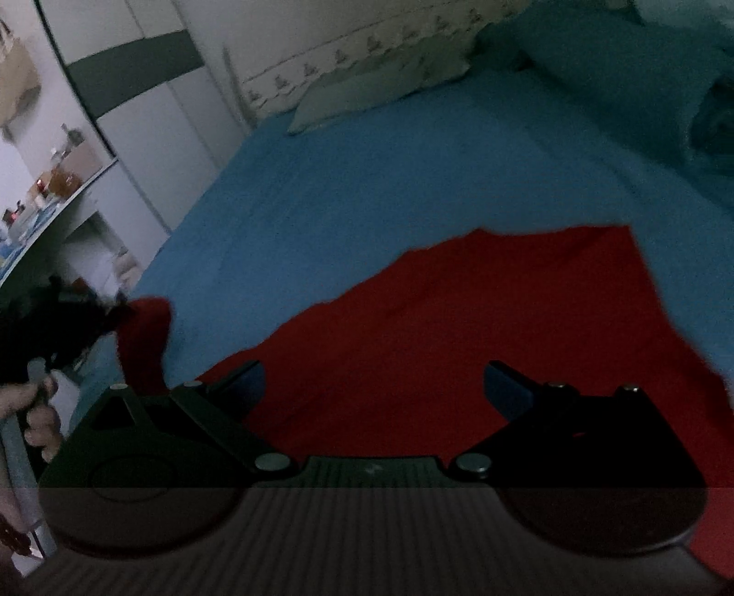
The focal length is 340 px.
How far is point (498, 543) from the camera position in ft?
0.130

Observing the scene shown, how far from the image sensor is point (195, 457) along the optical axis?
0.190 ft

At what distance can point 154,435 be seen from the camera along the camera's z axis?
0.201ft

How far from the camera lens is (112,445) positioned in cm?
5.5

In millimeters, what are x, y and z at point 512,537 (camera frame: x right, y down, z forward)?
(21, 34, 40)

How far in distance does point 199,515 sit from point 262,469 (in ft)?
0.052

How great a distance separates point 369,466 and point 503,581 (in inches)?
1.32

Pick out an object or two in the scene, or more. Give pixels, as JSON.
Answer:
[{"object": "pale pillow", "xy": [376, 92]}, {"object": "red garment", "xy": [482, 330]}]

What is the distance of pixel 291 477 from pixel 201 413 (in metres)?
0.035

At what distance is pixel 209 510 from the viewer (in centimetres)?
4.5

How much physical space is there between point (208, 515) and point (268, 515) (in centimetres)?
1.1

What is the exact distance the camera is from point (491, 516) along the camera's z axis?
0.045 meters

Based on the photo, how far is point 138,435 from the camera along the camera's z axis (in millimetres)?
60

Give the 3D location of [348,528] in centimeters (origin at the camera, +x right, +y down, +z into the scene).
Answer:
(-0.4, 3.3, 4.4)

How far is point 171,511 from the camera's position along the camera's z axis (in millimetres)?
43
